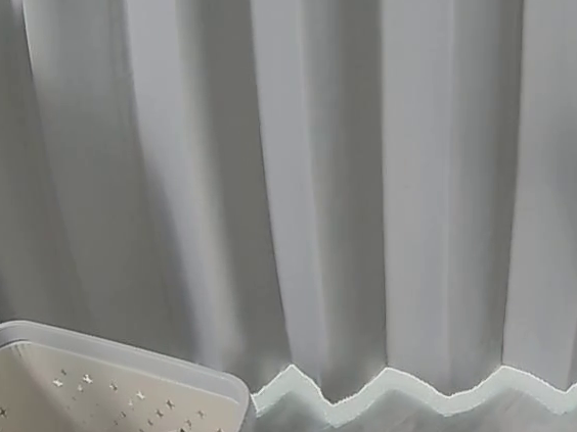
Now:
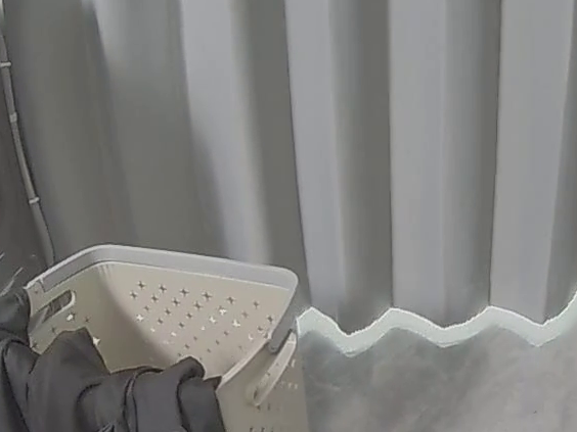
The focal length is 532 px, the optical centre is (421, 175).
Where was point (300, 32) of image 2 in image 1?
[268, 39]
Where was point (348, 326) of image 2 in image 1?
[333, 395]
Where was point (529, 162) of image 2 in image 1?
[556, 203]
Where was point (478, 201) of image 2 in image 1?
[492, 249]
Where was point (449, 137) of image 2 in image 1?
[457, 173]
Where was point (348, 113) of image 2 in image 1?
[328, 144]
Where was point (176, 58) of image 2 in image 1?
[120, 73]
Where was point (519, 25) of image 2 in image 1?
[546, 30]
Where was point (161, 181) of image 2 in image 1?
[105, 222]
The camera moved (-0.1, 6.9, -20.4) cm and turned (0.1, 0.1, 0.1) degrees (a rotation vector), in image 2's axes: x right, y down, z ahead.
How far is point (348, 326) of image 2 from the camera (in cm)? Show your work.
Same point in image 1: (333, 395)
Lens distortion: too large to triangulate
Estimated depth ≈ 108.8 cm
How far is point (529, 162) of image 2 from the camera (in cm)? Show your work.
Same point in image 1: (556, 203)
Lens distortion: small
Without the rotation = (556, 203) rotated by (-0.1, -0.1, -0.1) degrees = (555, 204)
Parallax in y = 204 - 162 = 42 px
Pixels from centre = 204 - 175 = 29 px
Depth = (focal length × move down - pixels from centre × move ahead) / parallax = (532 × 6.9 - 29 × (-20.4)) / 42 = (3670.8 - (-591.6)) / 42 = 4262.4 / 42 = 101.5 cm
